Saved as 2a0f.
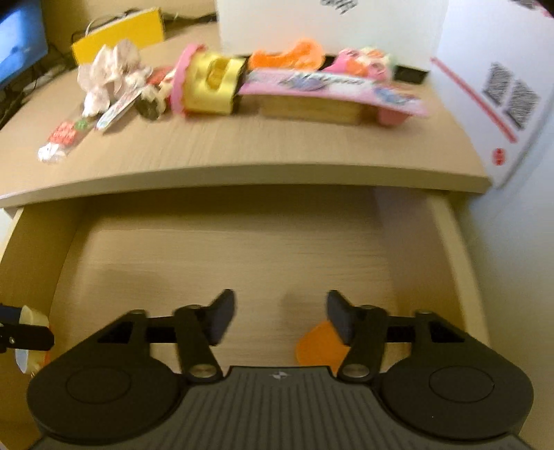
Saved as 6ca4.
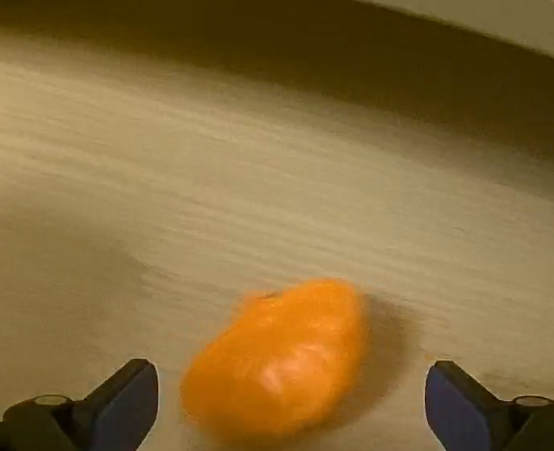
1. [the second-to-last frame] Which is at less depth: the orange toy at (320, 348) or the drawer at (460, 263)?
the drawer
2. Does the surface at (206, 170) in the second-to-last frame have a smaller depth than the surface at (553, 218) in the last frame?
yep
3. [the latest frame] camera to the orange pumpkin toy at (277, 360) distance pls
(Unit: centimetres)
16.4 cm
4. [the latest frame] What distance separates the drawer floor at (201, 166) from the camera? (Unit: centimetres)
23.1 cm
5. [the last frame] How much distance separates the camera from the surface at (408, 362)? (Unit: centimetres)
19.9 cm
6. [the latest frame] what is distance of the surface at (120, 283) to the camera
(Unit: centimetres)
20.9 cm
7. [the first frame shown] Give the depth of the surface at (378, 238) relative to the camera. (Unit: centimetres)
24.9 cm
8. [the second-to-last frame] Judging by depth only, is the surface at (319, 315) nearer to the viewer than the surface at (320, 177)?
nope
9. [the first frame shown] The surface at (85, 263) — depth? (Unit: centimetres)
23.3 cm
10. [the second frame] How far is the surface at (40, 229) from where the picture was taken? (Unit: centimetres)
21.7 cm
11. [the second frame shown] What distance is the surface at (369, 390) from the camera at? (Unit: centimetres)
19.5 cm
